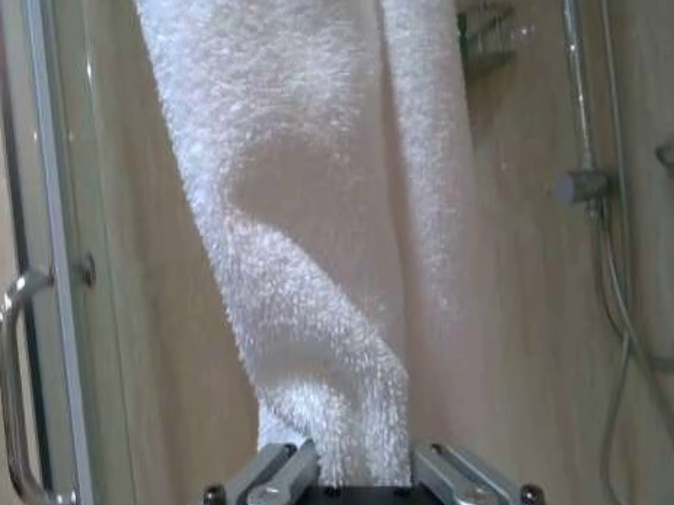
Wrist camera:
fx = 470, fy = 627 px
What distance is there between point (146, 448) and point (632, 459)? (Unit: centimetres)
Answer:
In the real scene, point (146, 448) and point (632, 459) are separated by 83.7 cm, point to point.
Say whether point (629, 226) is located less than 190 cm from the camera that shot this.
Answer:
Yep.
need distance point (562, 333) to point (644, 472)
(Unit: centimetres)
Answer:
The 3D distance between point (562, 333) and point (644, 472) comes to 21.7 cm.
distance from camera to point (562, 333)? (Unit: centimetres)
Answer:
The camera sees point (562, 333) at a depth of 90.6 cm.
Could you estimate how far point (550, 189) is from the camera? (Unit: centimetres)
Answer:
Point (550, 189) lies at roughly 91.6 cm from the camera.
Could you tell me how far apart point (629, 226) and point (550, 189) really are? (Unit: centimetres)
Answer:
Point (629, 226) and point (550, 189) sit about 15.8 cm from each other.
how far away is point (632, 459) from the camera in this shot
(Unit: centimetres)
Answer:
The distance from the camera to point (632, 459) is 79.7 cm.
